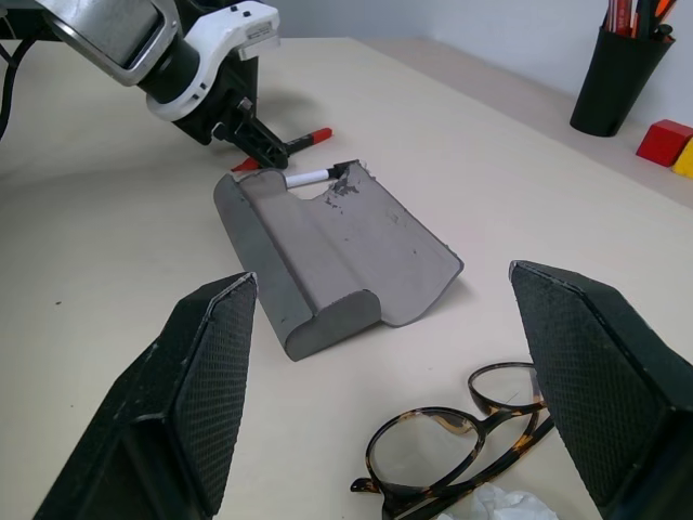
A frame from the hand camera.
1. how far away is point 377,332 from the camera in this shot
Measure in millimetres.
I'd say 254 mm.
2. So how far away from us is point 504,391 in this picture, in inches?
It's 9.0 in away.
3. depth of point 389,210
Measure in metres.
I'd estimate 0.315 m.
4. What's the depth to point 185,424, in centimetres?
Looks like 6.0 cm.
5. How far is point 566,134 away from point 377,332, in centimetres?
roughly 44.7 cm
